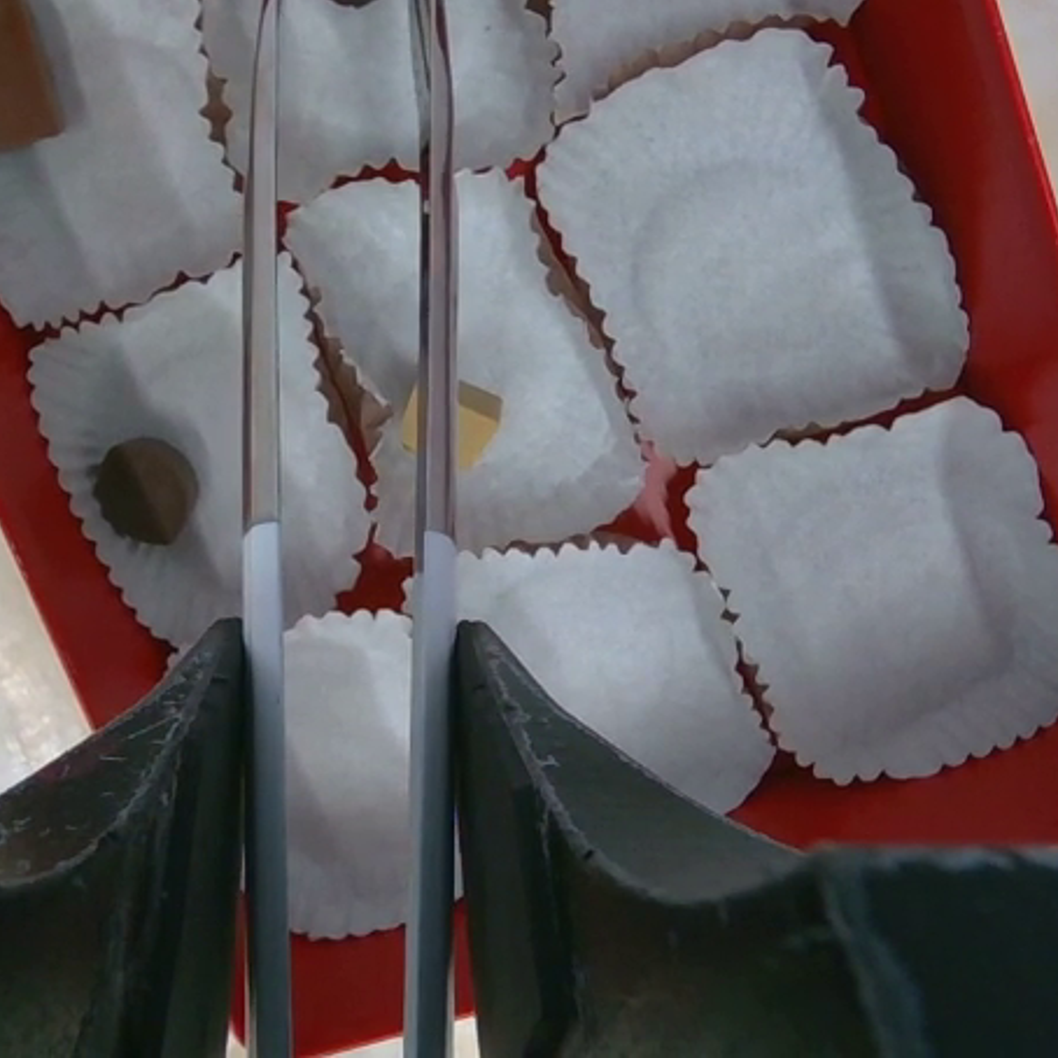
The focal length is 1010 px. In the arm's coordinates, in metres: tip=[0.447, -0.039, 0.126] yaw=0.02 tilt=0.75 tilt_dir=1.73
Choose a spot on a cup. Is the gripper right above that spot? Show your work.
Cup: at (490, 68)
Where the gripper would land: (412, 550)
Gap right in the picture ≈ 0.016 m
Gap up in the picture ≈ 0.106 m
Picture right, in the arm's axes = (cos(yaw), sin(yaw)) = (cos(0.02), sin(0.02)) = (1.000, 0.020)
Picture up, in the arm's axes = (-sin(yaw), cos(yaw)) = (-0.020, 1.000)
Move = gap right * picture right + gap up * picture up = 0.016 * (1.000, 0.020) + 0.106 * (-0.020, 1.000) = (0.014, 0.106) m
Goal = tip + move = (0.447, -0.039) + (0.014, 0.106) = (0.461, 0.067) m
Length of the move = sqrt(0.014^2 + 0.106^2) = 0.107 m
Lined up (within 0.02 m)? 0.107 >= 0.02, so no
